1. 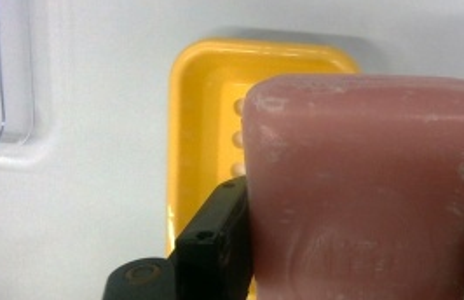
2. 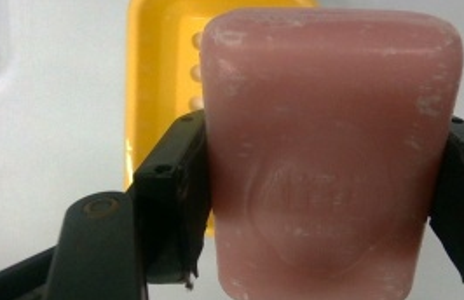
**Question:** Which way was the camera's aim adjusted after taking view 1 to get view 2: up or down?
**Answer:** Down

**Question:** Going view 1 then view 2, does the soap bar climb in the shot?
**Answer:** Yes

